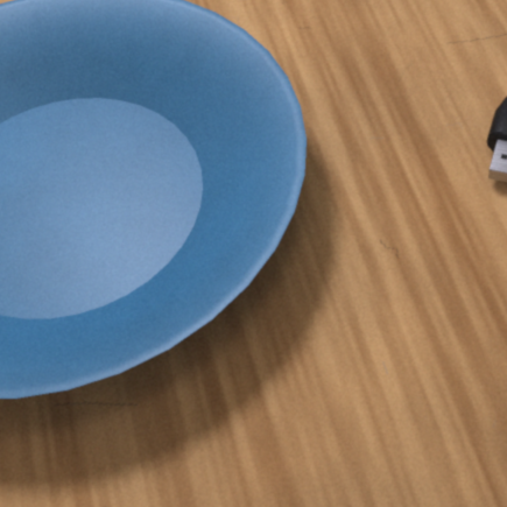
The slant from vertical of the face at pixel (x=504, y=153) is 90°.
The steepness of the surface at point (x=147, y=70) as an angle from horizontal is 29°.
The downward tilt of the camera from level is 55°.
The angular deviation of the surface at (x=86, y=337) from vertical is 59°.
